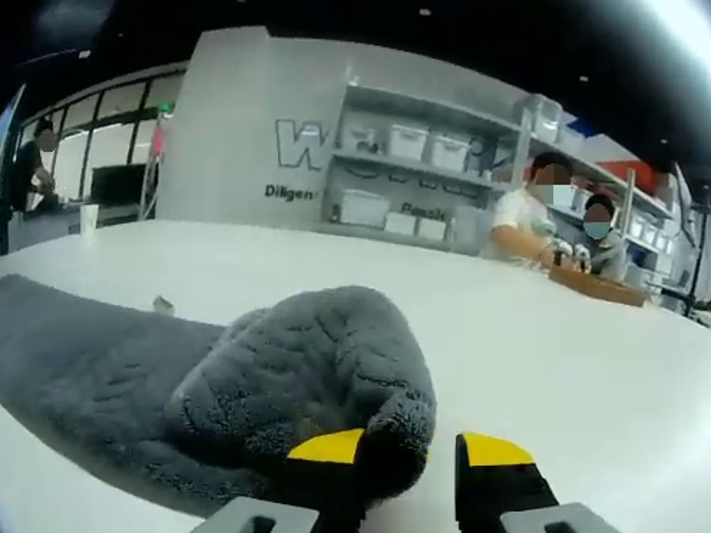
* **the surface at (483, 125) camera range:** 8 ft.
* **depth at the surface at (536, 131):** 7 ft.
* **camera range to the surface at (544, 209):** 4 ft.
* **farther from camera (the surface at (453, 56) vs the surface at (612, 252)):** The surface at (453, 56).
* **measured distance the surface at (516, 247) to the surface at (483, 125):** 6 ft.
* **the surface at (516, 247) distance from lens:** 4 ft.
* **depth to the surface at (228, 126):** 8 ft.
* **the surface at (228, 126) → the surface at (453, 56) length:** 8 ft.
